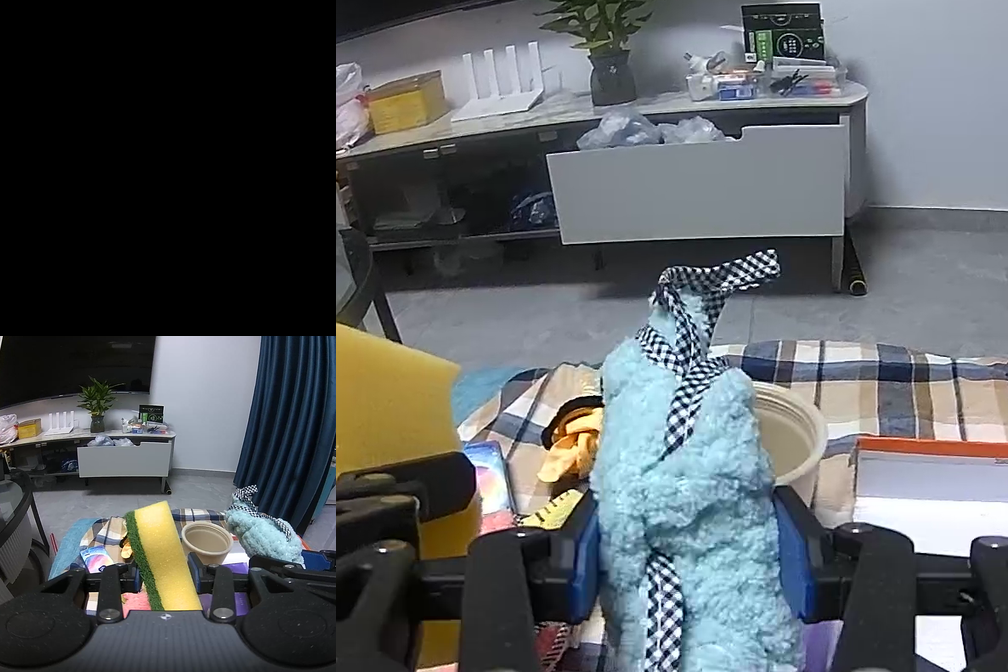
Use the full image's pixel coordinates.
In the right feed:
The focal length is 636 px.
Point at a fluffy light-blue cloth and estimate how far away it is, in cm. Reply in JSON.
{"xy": [683, 486], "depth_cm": 11.8}
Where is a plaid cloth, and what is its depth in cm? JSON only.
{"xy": [919, 384], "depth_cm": 48.5}
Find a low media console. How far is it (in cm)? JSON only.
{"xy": [683, 163], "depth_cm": 119.6}
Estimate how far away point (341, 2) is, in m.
1.414
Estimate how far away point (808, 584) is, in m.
0.096
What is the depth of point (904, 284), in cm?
144.2
